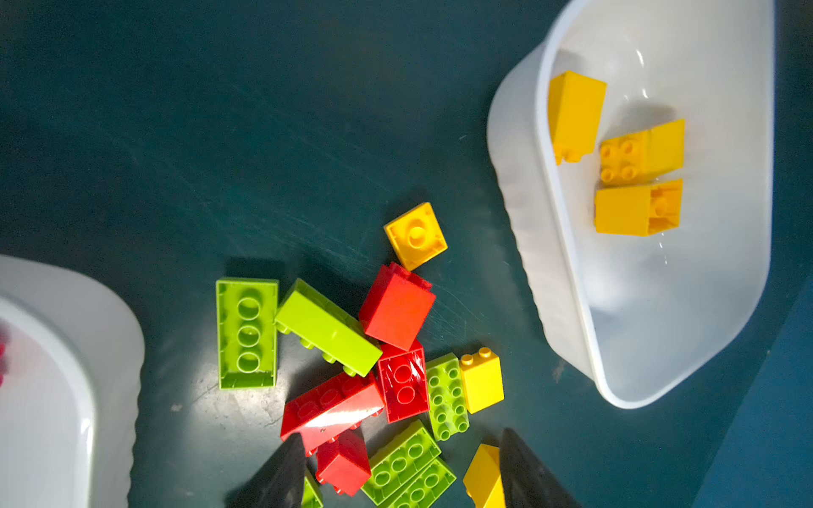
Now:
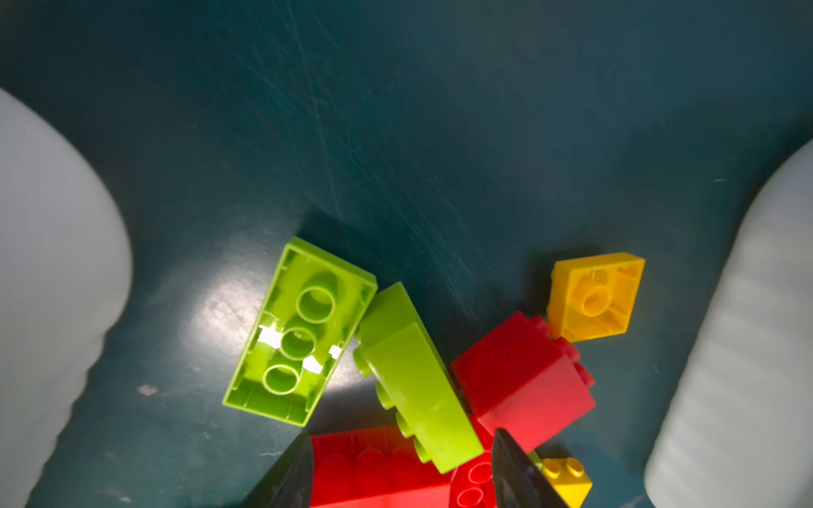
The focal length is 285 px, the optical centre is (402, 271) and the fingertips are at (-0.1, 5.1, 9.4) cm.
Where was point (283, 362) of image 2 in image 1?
[244, 350]
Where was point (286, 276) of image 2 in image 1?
[224, 299]
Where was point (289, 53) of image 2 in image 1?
[181, 187]
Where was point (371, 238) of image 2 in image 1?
[270, 260]
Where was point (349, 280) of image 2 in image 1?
[262, 287]
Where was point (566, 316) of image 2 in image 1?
[403, 254]
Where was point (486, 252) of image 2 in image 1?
[343, 239]
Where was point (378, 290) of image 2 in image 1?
[281, 286]
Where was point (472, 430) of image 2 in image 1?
[367, 342]
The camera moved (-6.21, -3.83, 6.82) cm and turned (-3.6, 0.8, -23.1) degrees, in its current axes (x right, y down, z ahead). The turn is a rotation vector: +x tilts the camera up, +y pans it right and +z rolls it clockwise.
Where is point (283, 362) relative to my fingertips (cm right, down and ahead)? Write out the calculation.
In image 1: (244, 350)
Lens distortion: small
With the camera's turn undone = (244, 350) rotated by (3.6, -0.8, 23.1) degrees = (225, 263)
Shift in y = 263 - 362 = -99 px
Pixels from centre = 263 - 271 = -8 px
Depth = (focal length · move down - pixels from centre · move ahead) / shift = (285 · (-3.83) - (-8) · 6.82) / (-99) = (-1091.55 - (-54.56)) / (-99) = -1036.99 / (-99) = 10.5 cm
Right of the camera ≈ -4.4 cm
Down from the camera ≈ 3.1 cm
From the fingertips = (right, down, depth) - fingertips = (-4.4, 3.1, 10.5) - (-0.1, 5.1, 9.4) = (-4.3, -2.0, 1.1) cm
Would the fingertips close on that exact spot? no
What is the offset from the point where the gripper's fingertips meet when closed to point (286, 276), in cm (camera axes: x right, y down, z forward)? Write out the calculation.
In image 1: (224, 299)
Lens distortion: small
With the camera's turn undone = (224, 299) rotated by (3.6, -0.8, 23.1) degrees = (225, 208)
Shift in y = 208 - 276 = -68 px
Pixels from centre = 208 - 271 = -63 px
Depth = (focal length · move down - pixels from centre · move ahead) / shift = (285 · (-3.83) - (-63) · 6.82) / (-68) = (-1091.55 - (-429.66)) / (-68) = -661.89 / (-68) = 9.7 cm
Right of the camera = (x - centre x) · depth / focal length = (286 - 402) · 9.7 / 285 = -3.9 cm
Down from the camera = (y - centre y) · depth / focal length = (276 - 271) · 9.7 / 285 = 0.2 cm
From the fingertips = (right, down, depth) - fingertips = (-3.9, 0.2, 9.7) - (-0.1, 5.1, 9.4) = (-3.8, -4.9, 0.3) cm
Would the fingertips close on that exact spot? no
